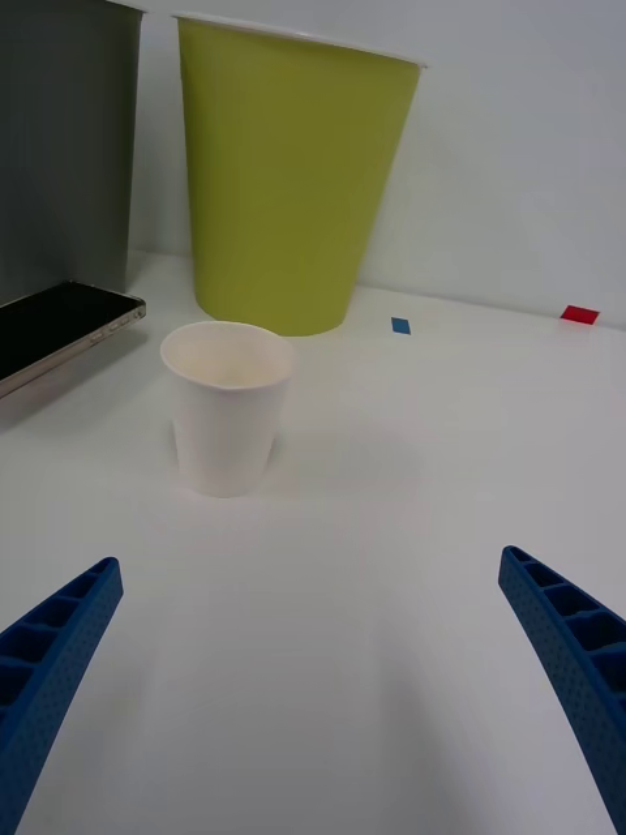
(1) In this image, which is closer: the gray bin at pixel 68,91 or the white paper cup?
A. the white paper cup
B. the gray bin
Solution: A. the white paper cup
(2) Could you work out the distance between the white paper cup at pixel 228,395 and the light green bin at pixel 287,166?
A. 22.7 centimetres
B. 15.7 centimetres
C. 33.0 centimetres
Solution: A. 22.7 centimetres
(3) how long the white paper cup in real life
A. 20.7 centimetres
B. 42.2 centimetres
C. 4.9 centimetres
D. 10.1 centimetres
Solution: D. 10.1 centimetres
